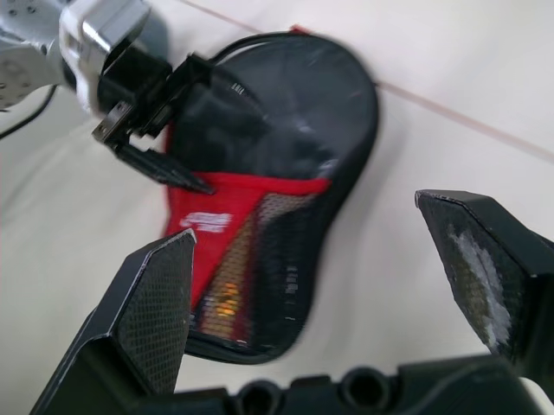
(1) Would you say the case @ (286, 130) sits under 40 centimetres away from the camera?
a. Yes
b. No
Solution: a
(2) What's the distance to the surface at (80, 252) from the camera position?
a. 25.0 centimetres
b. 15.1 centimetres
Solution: a
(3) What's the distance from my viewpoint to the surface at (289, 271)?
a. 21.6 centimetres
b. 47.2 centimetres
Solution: a
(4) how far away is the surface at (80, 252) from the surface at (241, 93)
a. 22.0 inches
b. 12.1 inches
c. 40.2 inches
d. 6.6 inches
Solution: d
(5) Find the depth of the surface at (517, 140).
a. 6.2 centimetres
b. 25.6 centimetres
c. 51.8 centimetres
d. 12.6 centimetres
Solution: b
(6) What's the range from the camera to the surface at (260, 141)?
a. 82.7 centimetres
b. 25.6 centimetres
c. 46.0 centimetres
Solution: b
